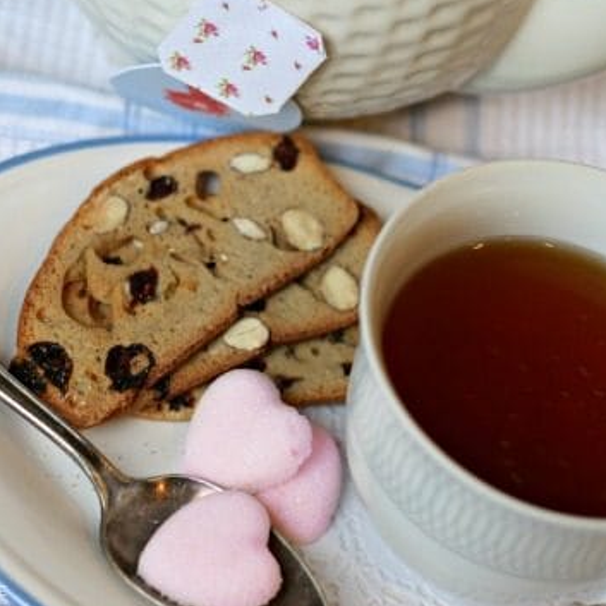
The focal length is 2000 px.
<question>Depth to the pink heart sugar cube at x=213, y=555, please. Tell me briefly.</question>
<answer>41 cm or so.</answer>
